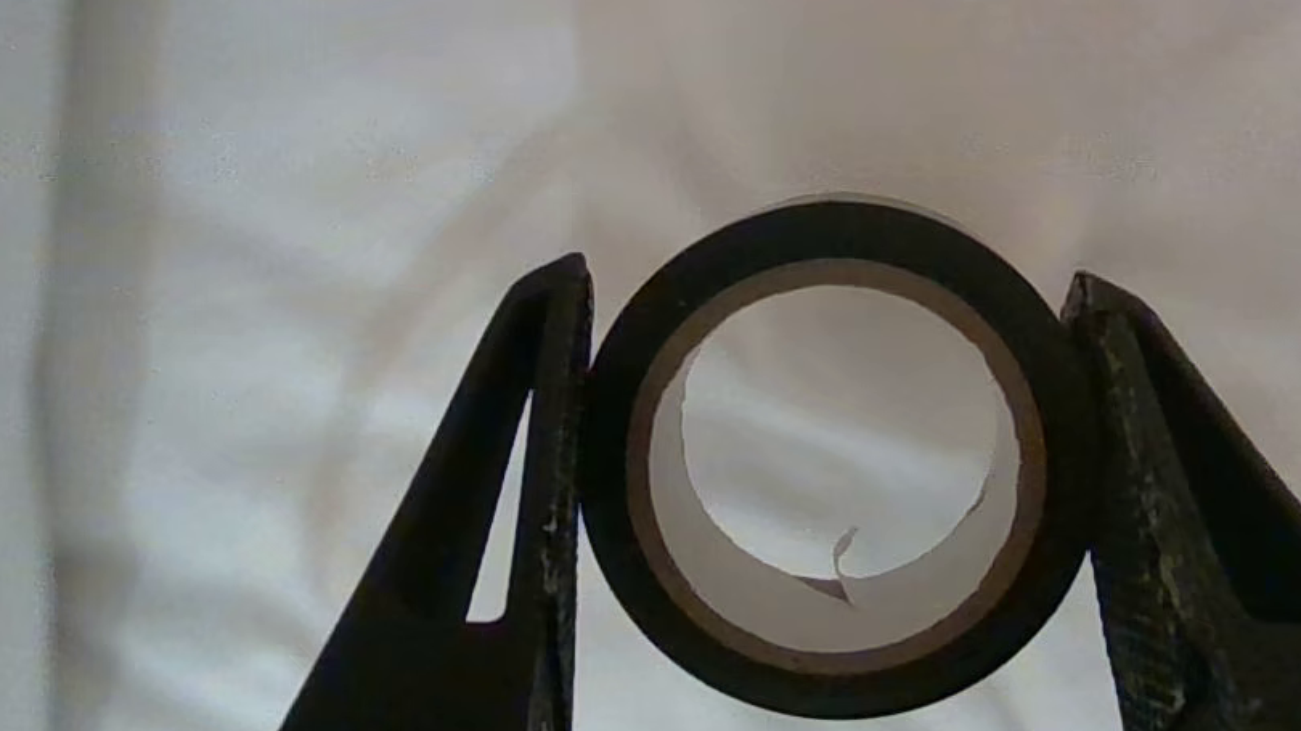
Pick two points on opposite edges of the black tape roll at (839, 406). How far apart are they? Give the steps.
Actual size: about 5.8 cm
Edge pixels: (826, 719), (848, 201)
Size in the image = sqrt((848 - 826)^2 + (719 - 201)^2) = 518 px
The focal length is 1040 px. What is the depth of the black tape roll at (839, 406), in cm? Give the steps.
Distance from the camera = focal length * actual size / size in the image = 1040 * 5.8 / 518 = 11.6 cm
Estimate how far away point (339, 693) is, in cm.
7.6
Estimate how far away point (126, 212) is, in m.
0.187
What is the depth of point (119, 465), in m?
0.201
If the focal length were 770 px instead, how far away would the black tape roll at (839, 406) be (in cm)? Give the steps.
Distance from the camera = focal length * actual size / size in the image = 770 * 5.8 / 518 = 8.6 cm
